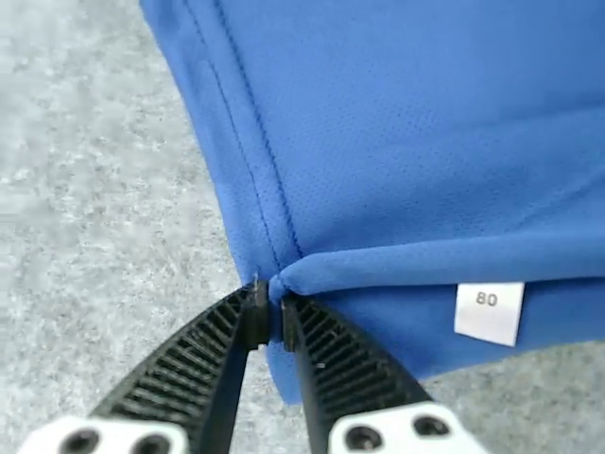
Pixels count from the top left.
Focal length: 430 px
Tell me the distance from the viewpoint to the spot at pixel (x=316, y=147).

0.121 metres

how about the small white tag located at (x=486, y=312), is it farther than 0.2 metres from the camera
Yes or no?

No

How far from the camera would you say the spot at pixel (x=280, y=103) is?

0.123 metres

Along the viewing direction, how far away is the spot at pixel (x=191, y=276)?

0.147 metres

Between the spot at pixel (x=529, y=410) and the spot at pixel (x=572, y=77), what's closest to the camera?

The spot at pixel (x=572, y=77)

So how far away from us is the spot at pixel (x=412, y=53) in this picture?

0.111 metres

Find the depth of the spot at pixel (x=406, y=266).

0.112 metres

